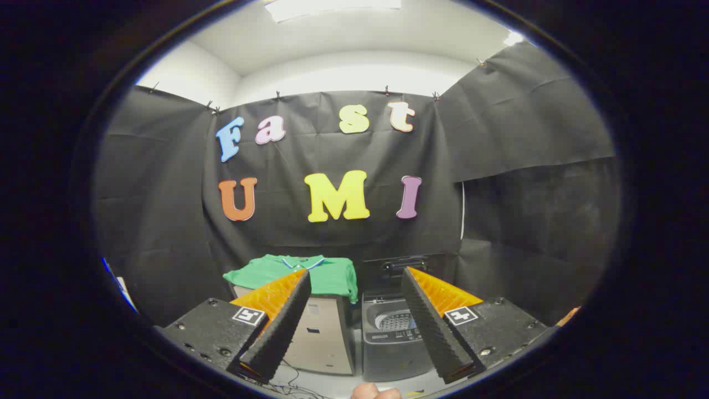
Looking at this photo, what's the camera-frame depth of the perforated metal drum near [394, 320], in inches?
I'd estimate 24.5 in.
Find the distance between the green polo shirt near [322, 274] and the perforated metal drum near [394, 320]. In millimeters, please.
Somewhere around 470 mm.
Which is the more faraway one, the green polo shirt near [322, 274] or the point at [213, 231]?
Probably the point at [213, 231].
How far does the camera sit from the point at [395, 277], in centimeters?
67.5 cm.
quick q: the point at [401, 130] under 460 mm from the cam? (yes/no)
no
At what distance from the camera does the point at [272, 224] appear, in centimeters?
Maybe 99.6 cm.
